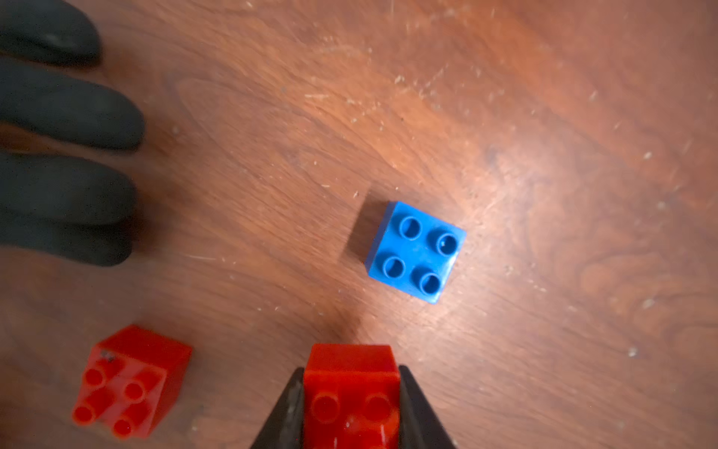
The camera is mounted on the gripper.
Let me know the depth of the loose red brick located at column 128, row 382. I'd estimate 10.4cm.
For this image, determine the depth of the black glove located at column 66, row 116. Its depth is about 9.0cm.
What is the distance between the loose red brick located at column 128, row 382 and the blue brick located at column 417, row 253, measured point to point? Just about 13.0cm.
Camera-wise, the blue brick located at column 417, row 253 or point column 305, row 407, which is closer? Point column 305, row 407 is closer to the camera.
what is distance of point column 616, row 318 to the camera Depth: 13.2cm.
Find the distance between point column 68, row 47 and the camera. I'd say 9.4cm.
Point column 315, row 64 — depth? Depth: 11.4cm.
